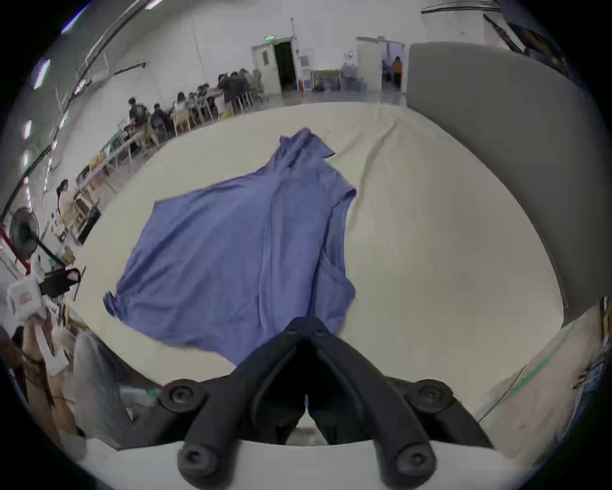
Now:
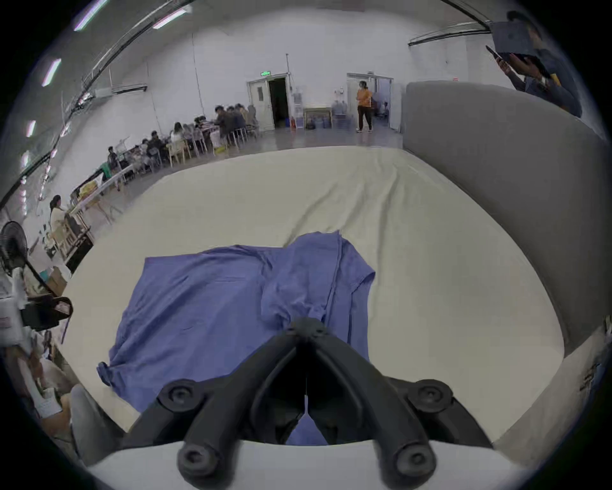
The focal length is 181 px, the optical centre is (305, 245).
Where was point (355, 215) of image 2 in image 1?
[345, 153]
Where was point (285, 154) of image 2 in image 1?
[287, 110]
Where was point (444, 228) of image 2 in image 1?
[434, 169]
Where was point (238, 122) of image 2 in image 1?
[243, 86]
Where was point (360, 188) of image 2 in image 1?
[353, 133]
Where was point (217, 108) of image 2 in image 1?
[220, 76]
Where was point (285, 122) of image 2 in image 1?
[292, 84]
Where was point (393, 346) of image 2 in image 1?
[367, 253]
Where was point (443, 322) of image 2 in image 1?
[422, 241]
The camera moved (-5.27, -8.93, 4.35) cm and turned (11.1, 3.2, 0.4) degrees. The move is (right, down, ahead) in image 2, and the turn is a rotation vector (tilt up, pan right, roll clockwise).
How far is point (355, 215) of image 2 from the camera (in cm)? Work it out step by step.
Match in image 1: (345, 153)
Lens distortion: too large to triangulate
Depth ≈ 48.0 cm
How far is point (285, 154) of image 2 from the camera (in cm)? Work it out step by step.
Match in image 1: (287, 110)
Lens distortion: too large to triangulate
Depth ≈ 102.7 cm
